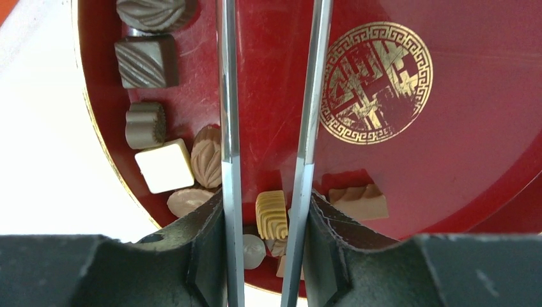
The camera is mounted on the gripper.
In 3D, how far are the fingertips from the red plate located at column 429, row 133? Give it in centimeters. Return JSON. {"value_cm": 10.9}
